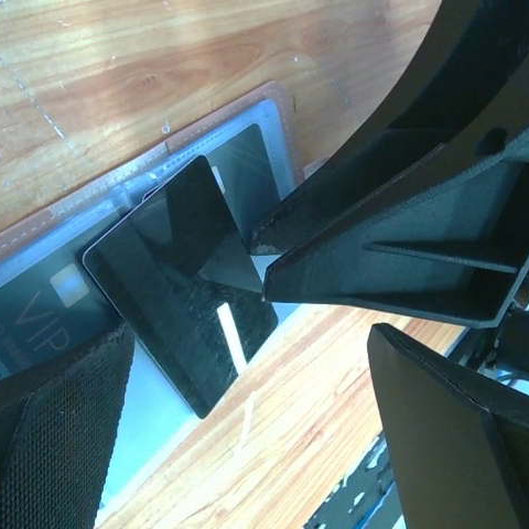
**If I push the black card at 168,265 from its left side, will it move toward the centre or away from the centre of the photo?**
Toward the centre

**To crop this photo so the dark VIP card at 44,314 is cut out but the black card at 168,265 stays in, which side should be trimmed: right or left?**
Left

